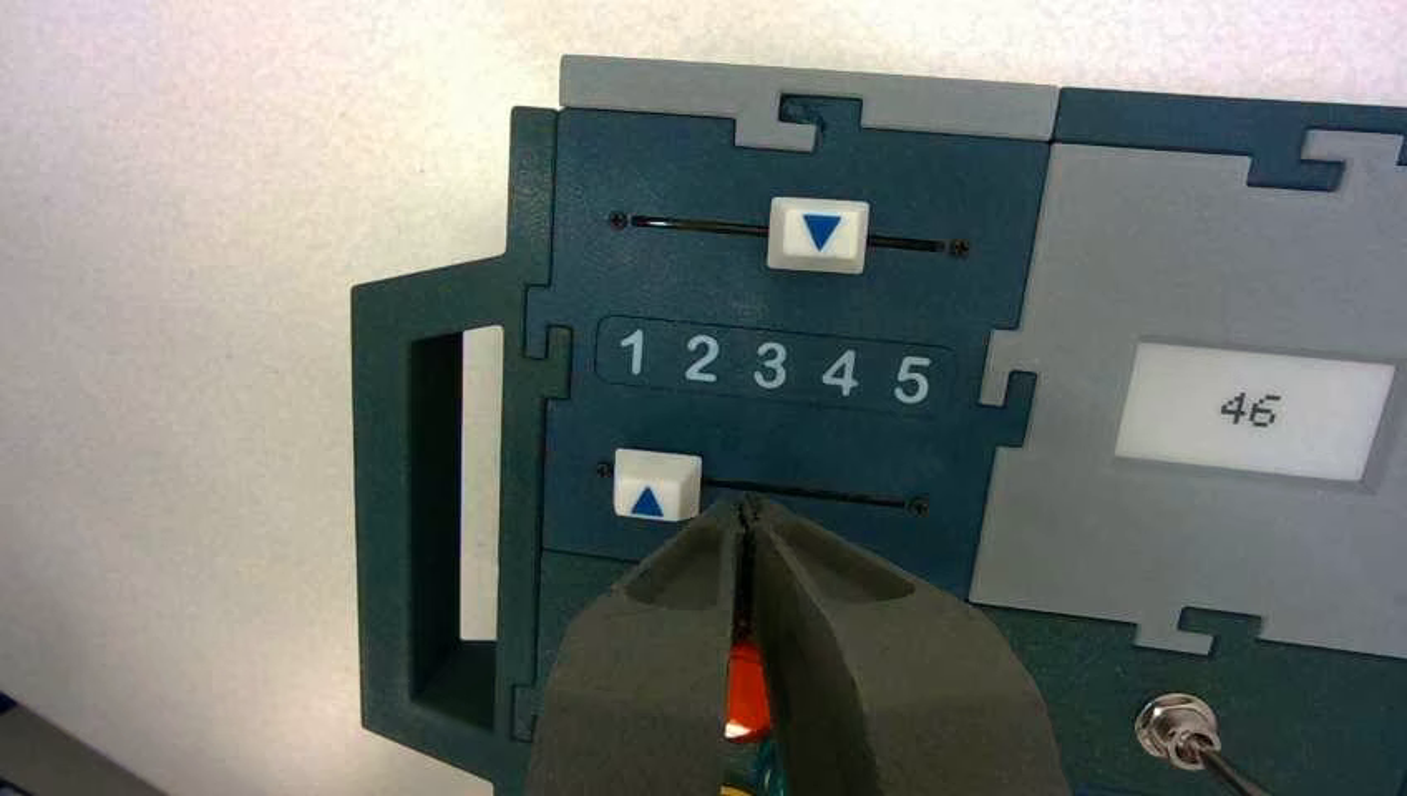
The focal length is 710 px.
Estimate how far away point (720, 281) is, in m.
0.150
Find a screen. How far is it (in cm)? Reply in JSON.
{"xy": [1256, 417], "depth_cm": 14.4}
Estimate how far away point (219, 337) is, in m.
0.261
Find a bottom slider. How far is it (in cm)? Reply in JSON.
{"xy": [659, 485], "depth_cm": 14.9}
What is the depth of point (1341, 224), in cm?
13.5
